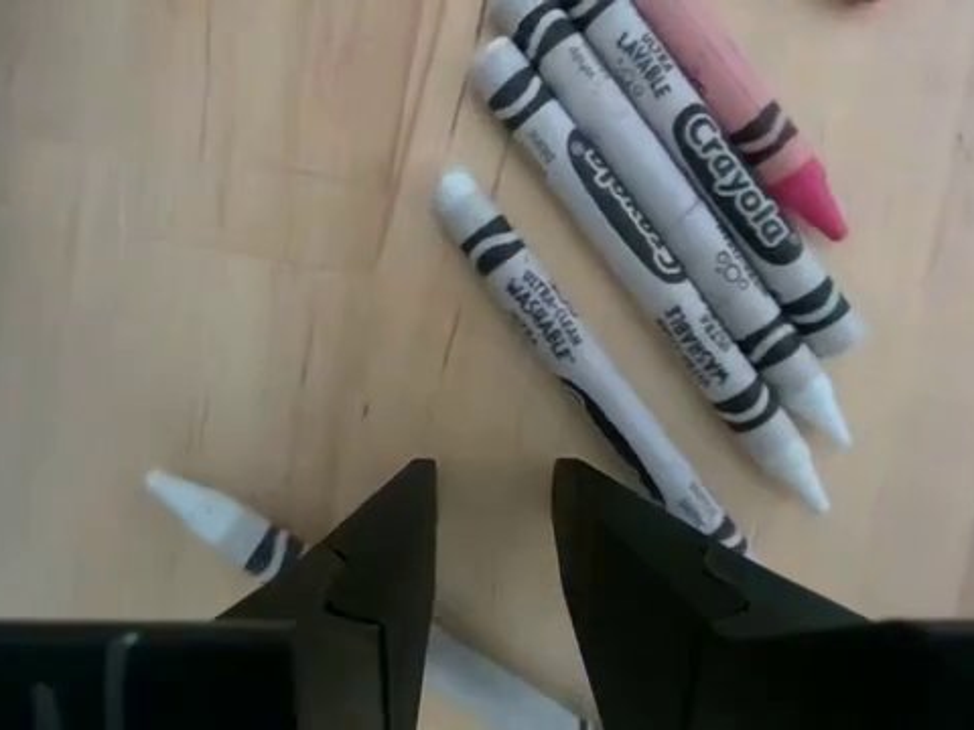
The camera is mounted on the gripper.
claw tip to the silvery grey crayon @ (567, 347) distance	1.0in
